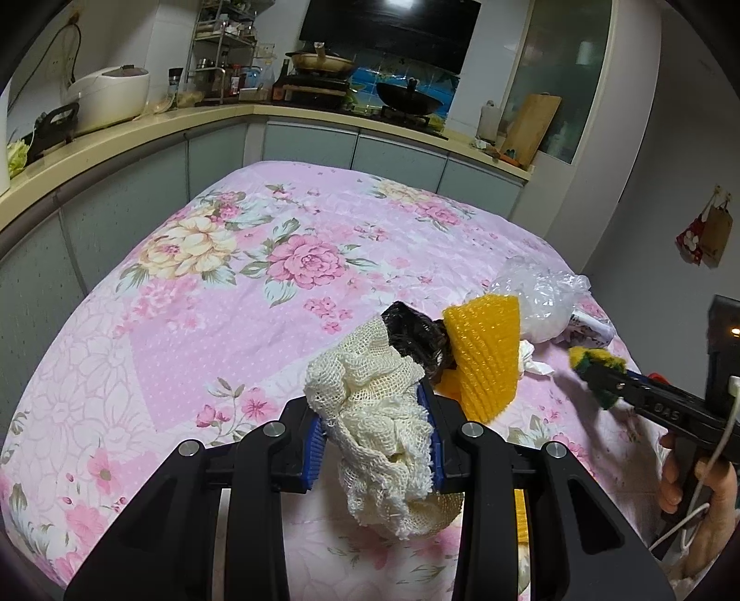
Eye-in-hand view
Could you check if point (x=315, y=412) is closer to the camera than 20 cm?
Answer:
Yes.
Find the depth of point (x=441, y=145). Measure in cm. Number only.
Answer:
96.3
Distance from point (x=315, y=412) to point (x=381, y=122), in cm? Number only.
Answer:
112.0
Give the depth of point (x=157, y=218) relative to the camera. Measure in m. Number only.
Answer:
0.507
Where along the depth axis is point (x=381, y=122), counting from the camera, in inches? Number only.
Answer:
36.4
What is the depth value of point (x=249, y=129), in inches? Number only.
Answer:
34.9
